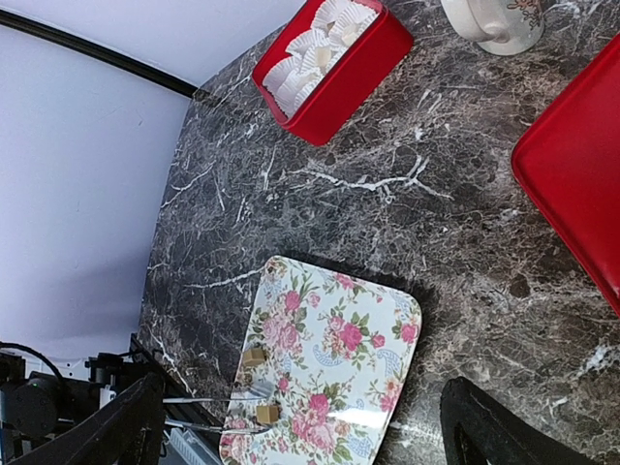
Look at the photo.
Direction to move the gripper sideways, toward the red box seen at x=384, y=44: right.
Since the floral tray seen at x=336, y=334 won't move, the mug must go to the left in the image to meet it.
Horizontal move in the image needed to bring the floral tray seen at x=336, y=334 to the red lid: right.
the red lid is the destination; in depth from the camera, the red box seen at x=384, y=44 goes closer
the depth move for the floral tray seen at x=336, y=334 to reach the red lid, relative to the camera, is closer
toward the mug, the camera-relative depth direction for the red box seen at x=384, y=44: closer
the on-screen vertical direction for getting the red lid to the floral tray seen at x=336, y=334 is down
